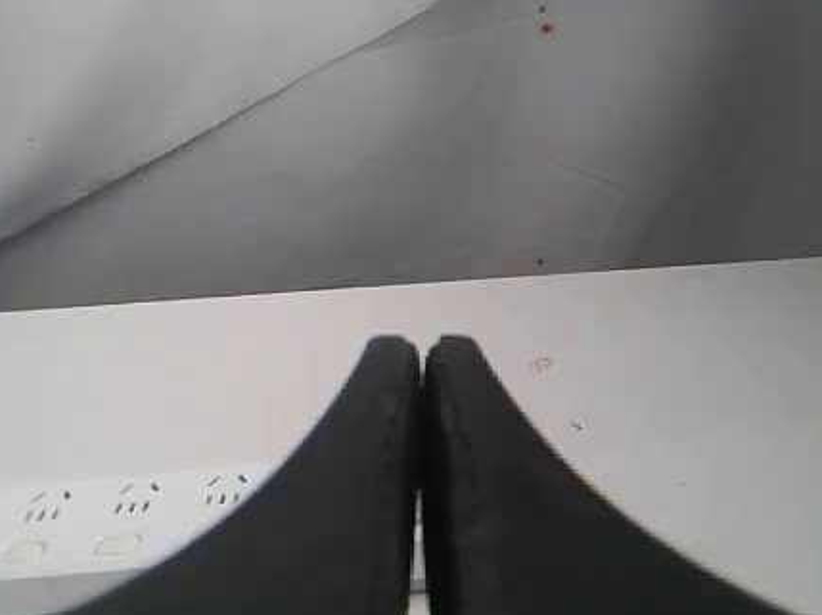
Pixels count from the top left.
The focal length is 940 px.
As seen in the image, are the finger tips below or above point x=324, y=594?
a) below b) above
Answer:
b
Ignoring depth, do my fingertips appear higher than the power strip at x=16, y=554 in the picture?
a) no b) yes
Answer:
b
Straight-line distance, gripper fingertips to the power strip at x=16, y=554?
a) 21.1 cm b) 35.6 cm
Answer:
b
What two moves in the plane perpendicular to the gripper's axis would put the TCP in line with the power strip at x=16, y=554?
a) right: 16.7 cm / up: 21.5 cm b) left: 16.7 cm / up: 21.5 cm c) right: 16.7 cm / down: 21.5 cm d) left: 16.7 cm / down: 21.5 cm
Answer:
d
